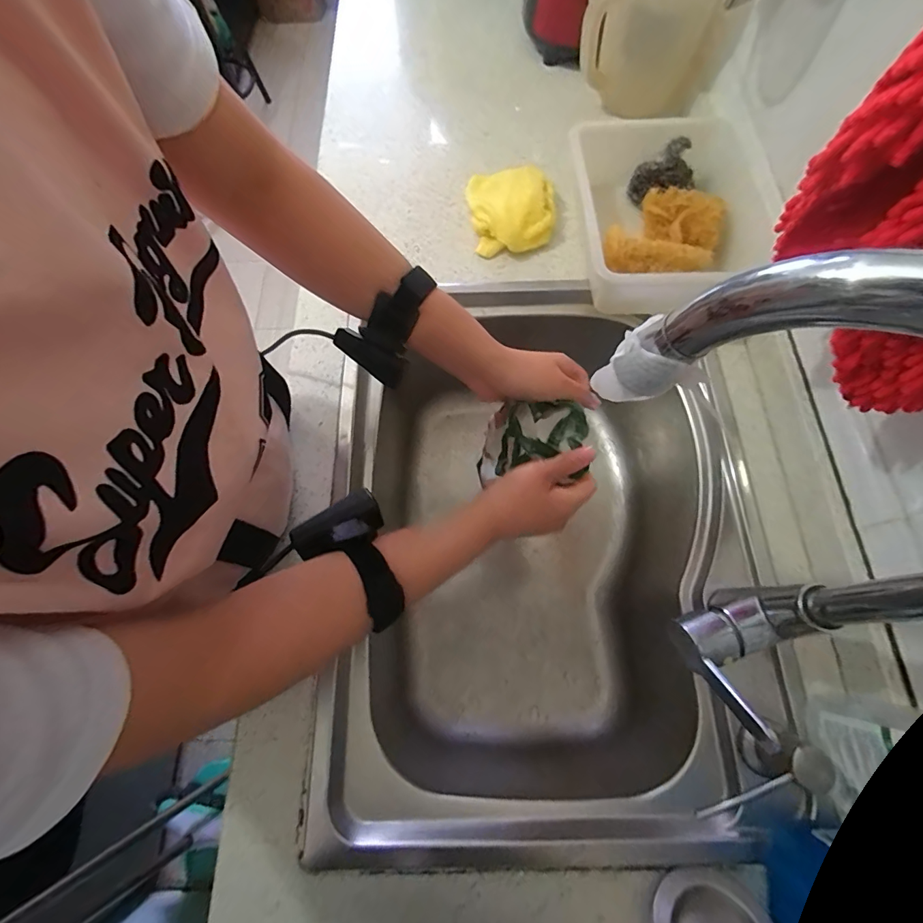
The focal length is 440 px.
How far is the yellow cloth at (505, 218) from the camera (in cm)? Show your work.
Edge pixels: (469, 219), (555, 202)
Actual span ≈ 11.2 cm
Apparent span = √((555 − 469)² + (219 − 202)²) = 88 px
Depth = focal length × actual span ÷ apparent span = 440 × 11.2 ÷ 88 = 56.0 cm
